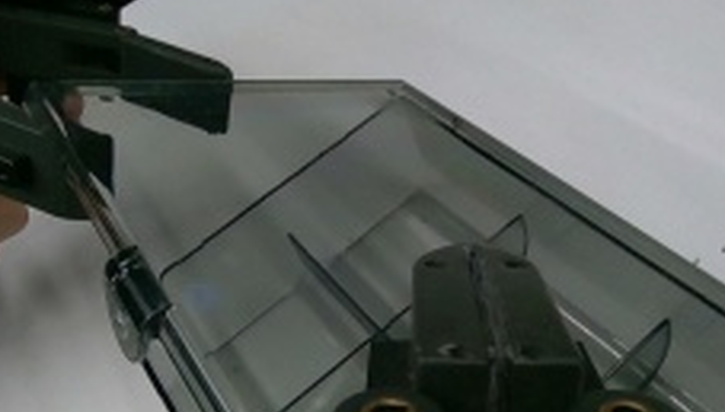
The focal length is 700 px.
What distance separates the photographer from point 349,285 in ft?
0.847

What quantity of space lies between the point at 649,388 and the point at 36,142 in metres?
0.176

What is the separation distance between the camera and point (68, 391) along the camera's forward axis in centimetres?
27.6

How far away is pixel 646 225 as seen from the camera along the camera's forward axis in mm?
235

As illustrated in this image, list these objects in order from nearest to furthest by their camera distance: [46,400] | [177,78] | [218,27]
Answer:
[177,78] → [46,400] → [218,27]

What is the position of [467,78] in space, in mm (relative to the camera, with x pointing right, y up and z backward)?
(49, 58, -320)

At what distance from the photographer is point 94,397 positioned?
0.881 ft

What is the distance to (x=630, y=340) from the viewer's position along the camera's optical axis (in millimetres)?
202

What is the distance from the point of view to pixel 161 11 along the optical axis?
0.471 metres

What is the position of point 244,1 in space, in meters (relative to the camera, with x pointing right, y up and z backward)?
(-0.072, 0.125, -0.440)

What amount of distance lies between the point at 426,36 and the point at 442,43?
0.012m

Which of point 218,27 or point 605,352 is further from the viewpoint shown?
point 218,27

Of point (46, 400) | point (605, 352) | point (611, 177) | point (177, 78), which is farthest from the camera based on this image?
point (46, 400)

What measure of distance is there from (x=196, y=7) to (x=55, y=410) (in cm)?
27.8

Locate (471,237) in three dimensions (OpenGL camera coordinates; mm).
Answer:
(40, -12, -254)

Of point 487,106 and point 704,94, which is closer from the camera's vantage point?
point 704,94

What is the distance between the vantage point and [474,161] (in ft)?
0.743

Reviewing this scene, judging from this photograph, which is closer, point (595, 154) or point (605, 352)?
point (605, 352)

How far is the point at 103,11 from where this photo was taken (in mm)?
252

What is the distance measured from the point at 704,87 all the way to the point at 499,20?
0.352 ft

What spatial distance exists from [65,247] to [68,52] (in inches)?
5.21

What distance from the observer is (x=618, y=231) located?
182mm

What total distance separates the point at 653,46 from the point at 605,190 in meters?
0.082
